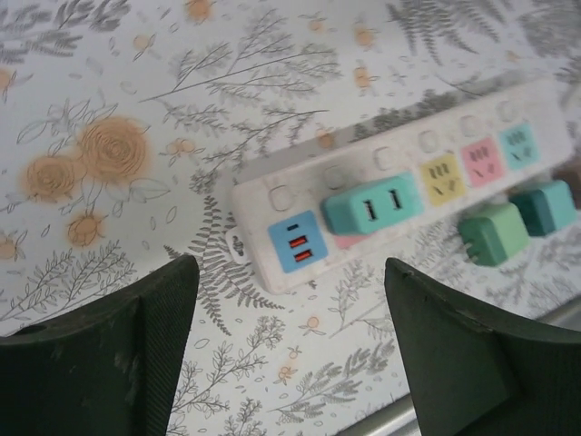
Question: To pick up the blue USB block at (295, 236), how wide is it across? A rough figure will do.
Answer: 3 centimeters.

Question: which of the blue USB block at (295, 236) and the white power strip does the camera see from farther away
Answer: The white power strip.

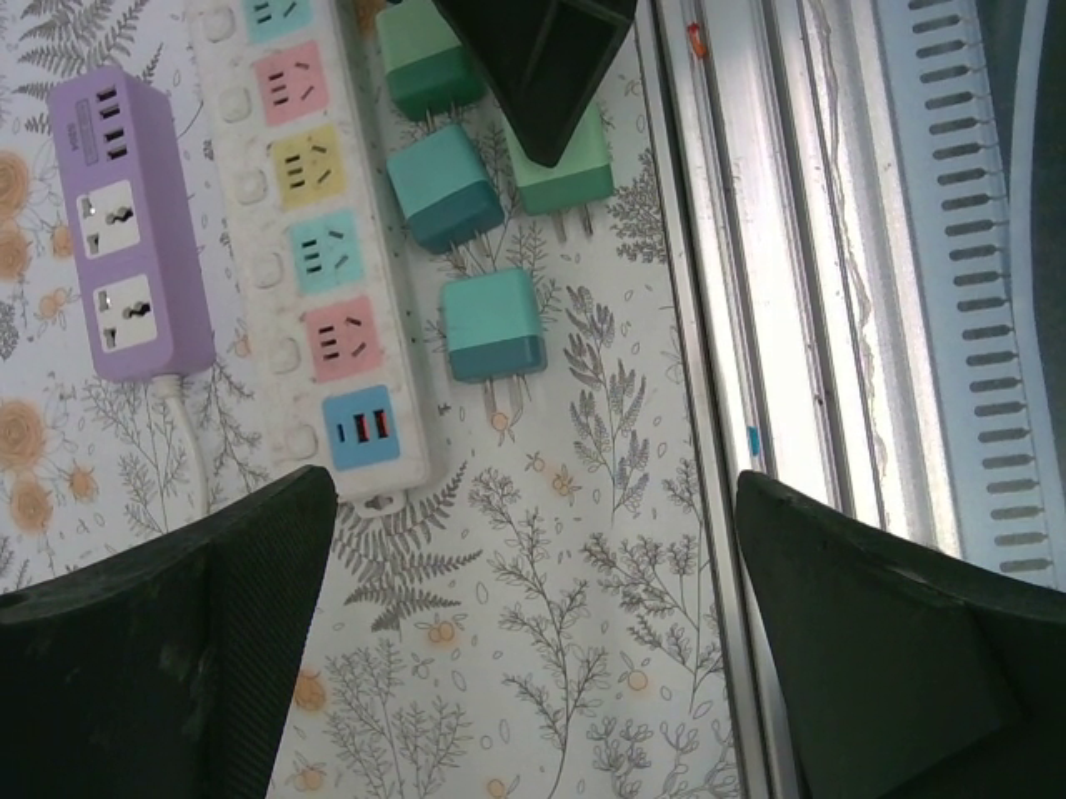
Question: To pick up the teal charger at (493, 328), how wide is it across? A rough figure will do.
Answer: 4 centimeters.

